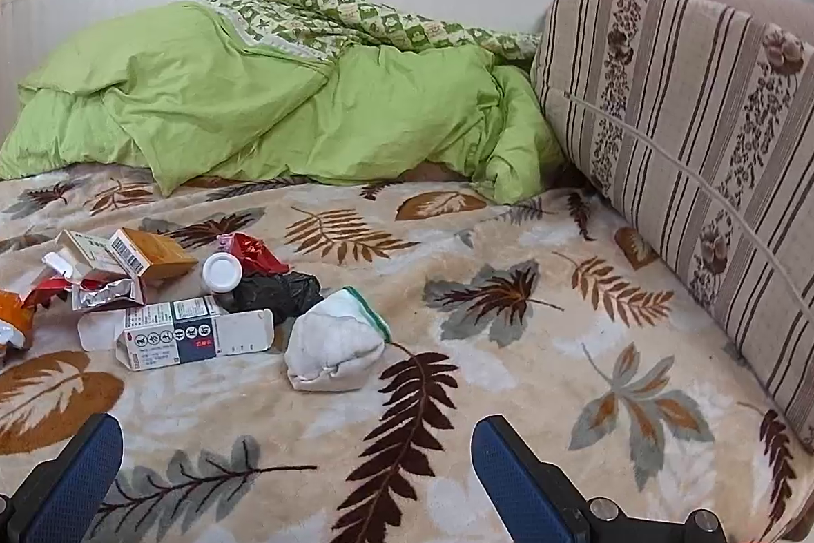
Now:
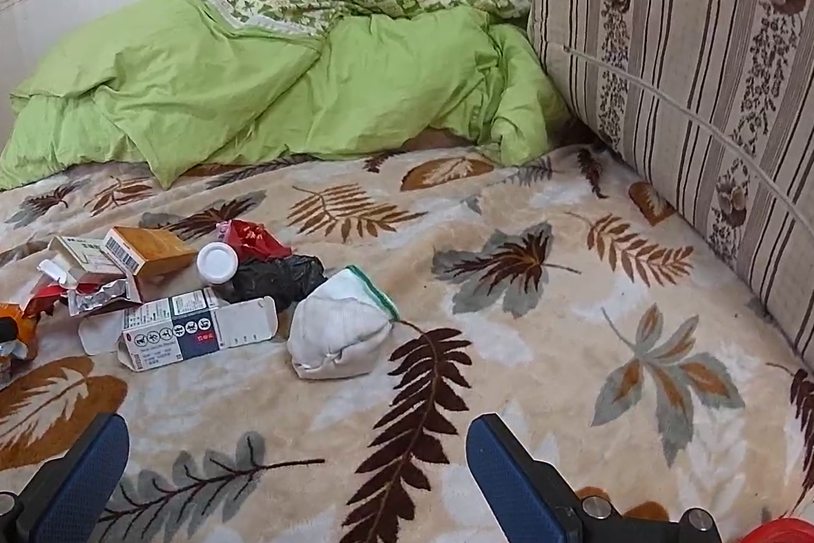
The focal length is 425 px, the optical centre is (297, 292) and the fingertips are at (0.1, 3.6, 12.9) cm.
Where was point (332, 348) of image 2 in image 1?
[330, 362]
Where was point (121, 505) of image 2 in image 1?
[116, 498]
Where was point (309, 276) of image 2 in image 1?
[306, 294]
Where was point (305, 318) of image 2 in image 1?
[304, 332]
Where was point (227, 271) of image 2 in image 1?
[231, 281]
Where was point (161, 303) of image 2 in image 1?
[162, 306]
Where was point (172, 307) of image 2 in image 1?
[174, 311]
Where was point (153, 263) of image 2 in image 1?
[157, 267]
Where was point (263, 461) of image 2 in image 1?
[257, 464]
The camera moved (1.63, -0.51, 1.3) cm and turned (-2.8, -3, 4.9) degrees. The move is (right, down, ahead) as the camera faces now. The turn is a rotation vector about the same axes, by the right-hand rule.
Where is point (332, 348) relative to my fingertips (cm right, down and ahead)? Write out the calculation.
Same point in image 1: (330, 362)
Lens distortion: small
Corrected for the turn = (330, 362) rotated by (2.8, 3, -4.9) degrees = (357, 337)
Shift in x = 357 - 332 = 25 px
Pixels from centre = 357 - 297 = 60 px
Depth = (focal length · move right - pixels from centre · move ahead) / shift = (425 · 1.63 - 60 · 1.3) / 25 = (692.75 - 78) / 25 = 614.75 / 25 = 24.6 cm
Right of the camera = (x - centre x) · depth / focal length = (332 - 297) · 24.6 / 425 = 2.0 cm
Down from the camera = (y - centre y) · depth / focal length = (348 - 292) · 24.6 / 425 = 3.2 cm
Offset = (right, down, depth) - fingertips = (2.0, 3.2, 24.6) - (0.1, 3.6, 12.9) = (1.9, -0.4, 11.7) cm
Is that point where the fingertips would close? no
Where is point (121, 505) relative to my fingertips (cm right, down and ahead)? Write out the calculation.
Same point in image 1: (116, 498)
Lens distortion: significant, but it mostly cancels in the depth
Corrected for the turn = (116, 498) rotated by (2.8, 3, -4.9) degrees = (162, 482)
Shift in x = 162 - 121 = 41 px
Pixels from centre = 162 - 297 = -135 px
Depth = (focal length · move right - pixels from centre · move ahead) / shift = (425 · 1.63 - (-135) · 1.3) / 41 = (692.75 - (-175.5)) / 41 = 868.25 / 41 = 21.2 cm
Right of the camera ≈ -10.3 cm
Down from the camera ≈ 12.5 cm
Offset = (right, down, depth) - fingertips = (-10.3, 12.5, 21.2) - (0.1, 3.6, 12.9) = (-10.4, 8.9, 8.3) cm
Is that point where the fingertips would close? no
